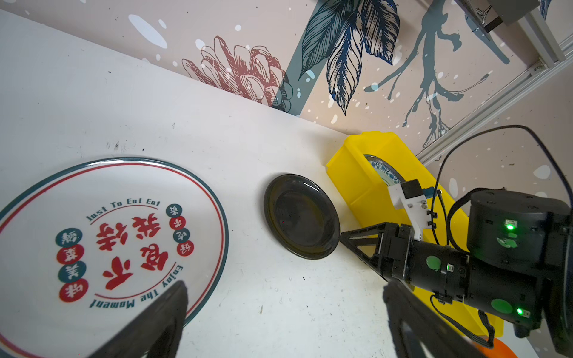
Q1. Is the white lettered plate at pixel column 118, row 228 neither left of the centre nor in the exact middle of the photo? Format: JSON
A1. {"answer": "no"}

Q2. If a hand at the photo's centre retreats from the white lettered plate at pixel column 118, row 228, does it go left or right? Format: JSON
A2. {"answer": "right"}

